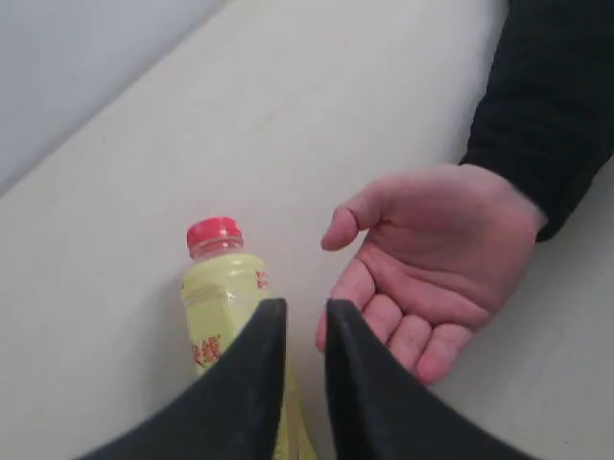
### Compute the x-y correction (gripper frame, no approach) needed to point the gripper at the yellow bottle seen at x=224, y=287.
Left: 5.4 centimeters, down: 8.4 centimeters.

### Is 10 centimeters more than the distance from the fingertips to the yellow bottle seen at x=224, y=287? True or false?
False.

